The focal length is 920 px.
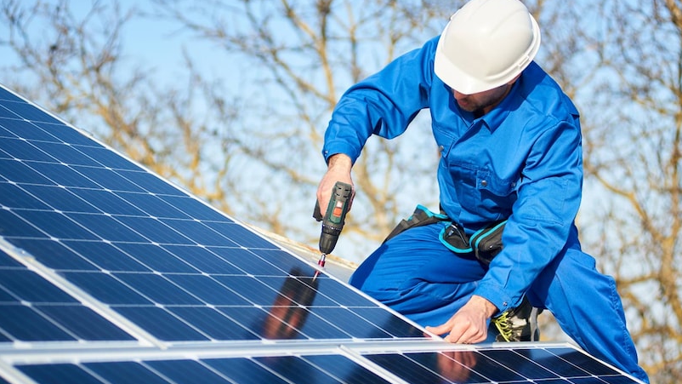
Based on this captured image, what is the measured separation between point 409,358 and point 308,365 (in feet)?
2.25

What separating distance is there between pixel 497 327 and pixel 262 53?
50.8 ft

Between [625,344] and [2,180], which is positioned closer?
[2,180]

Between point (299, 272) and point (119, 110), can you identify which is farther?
point (119, 110)

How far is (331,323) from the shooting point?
4.10m

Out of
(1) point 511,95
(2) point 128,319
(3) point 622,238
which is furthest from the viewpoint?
(3) point 622,238

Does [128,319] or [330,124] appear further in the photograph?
[330,124]

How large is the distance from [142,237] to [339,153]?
1.48m

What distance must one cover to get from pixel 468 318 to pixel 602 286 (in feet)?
3.71

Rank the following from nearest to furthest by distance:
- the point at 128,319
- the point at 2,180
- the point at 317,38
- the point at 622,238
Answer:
the point at 128,319, the point at 2,180, the point at 622,238, the point at 317,38

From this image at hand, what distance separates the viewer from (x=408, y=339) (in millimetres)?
4294

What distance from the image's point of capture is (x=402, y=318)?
4600 millimetres

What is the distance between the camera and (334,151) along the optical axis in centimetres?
527

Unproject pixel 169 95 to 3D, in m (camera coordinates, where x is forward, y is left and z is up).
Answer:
(21.03, 3.89, 2.18)

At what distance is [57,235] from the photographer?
371 centimetres

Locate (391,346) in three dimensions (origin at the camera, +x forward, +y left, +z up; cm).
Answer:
(408, -22, -68)

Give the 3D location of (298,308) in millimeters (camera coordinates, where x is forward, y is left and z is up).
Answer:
(4129, 188, -521)

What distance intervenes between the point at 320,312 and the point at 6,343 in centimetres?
176

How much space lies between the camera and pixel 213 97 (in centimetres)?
2071

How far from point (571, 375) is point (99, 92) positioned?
17.5m

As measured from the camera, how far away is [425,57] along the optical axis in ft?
18.8

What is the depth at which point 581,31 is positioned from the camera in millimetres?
17310

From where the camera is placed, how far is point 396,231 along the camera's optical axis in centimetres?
630
